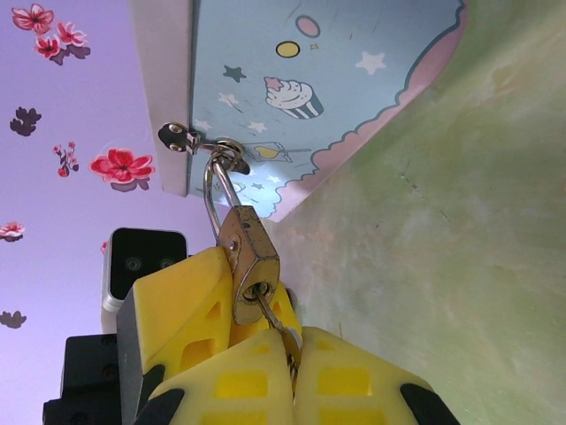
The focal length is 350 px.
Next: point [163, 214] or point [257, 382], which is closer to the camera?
I'd say point [257, 382].
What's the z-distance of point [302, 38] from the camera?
I'd estimate 9.1 centimetres.
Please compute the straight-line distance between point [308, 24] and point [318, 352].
Best guess: 8.0 centimetres.
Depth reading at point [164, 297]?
It's 10.9 centimetres away.
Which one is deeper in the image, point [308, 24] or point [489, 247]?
I'd go with point [489, 247].
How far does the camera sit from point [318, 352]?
It's roughly 7.7 centimetres from the lens.
